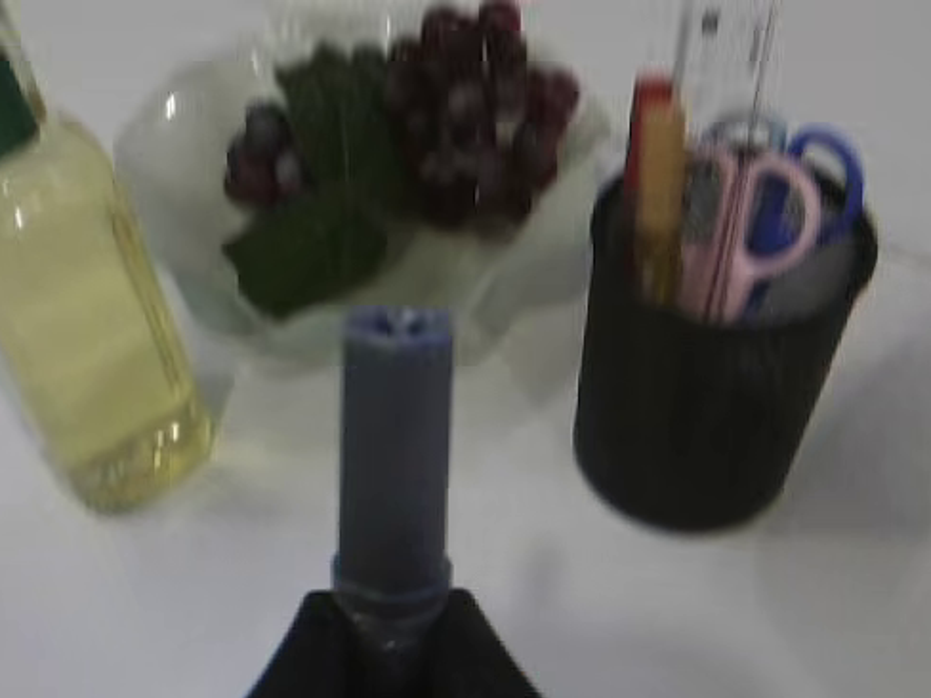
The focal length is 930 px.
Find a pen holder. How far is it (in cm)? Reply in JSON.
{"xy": [695, 410], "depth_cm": 29.1}
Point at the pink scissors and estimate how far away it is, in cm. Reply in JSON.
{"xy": [724, 271], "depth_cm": 30.0}
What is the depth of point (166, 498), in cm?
37.1
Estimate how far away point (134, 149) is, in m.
0.428
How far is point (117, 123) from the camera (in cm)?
54.5
